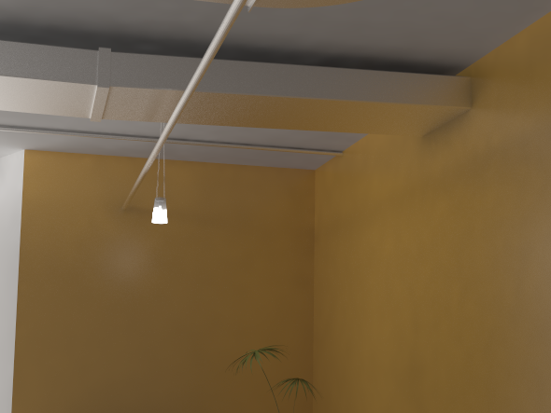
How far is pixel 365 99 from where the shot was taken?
744cm

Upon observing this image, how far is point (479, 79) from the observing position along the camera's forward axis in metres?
7.61

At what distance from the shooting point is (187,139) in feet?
33.9

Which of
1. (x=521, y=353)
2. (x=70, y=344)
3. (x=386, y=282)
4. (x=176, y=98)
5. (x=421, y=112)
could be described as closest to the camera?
(x=521, y=353)

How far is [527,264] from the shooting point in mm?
6655

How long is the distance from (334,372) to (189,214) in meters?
2.89

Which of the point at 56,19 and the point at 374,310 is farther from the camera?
the point at 374,310

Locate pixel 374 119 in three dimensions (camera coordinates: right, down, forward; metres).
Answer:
(0.93, -0.81, 7.99)

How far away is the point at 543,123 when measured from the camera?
6.60 meters

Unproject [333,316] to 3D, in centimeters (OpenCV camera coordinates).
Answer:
(75, 143, 1076)

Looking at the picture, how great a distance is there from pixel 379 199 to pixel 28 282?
182 inches

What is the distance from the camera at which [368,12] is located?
6.64 m

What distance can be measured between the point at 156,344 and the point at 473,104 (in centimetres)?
538

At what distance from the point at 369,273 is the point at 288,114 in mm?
2744

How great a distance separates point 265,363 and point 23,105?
17.6 ft

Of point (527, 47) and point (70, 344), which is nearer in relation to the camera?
point (527, 47)

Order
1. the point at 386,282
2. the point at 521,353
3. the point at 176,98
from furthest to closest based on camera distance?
the point at 386,282 → the point at 176,98 → the point at 521,353

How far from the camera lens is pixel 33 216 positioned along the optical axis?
35.2ft

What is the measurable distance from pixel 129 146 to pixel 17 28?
3.88 meters

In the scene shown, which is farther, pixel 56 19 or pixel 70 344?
pixel 70 344

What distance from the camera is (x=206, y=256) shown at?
11268 millimetres

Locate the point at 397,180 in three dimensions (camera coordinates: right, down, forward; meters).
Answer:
(1.31, -0.28, 9.15)

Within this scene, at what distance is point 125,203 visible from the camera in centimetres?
1064
